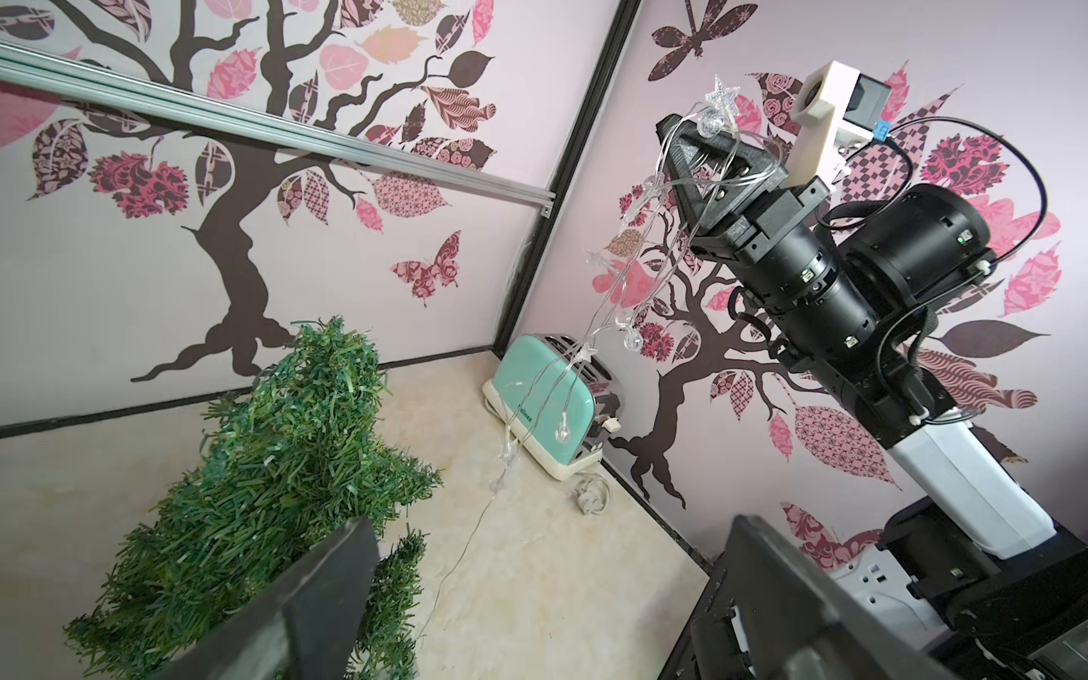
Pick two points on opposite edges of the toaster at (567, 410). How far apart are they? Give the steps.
Actual span ≈ 28.2 cm
Edges: (507, 350), (603, 446)
Apparent span = √((603 - 507)² + (446 - 350)²) = 136 px
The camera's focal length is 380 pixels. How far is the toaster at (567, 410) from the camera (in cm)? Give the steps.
Distance = focal length · actual span / apparent span = 380 · 28.2 / 136 = 78.8 cm
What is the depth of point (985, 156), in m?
0.53
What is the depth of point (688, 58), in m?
0.76
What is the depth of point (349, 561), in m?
0.09
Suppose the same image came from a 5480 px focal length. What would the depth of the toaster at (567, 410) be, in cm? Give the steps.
Distance = focal length · actual span / apparent span = 5480 · 28.2 / 136 = 1136.3 cm
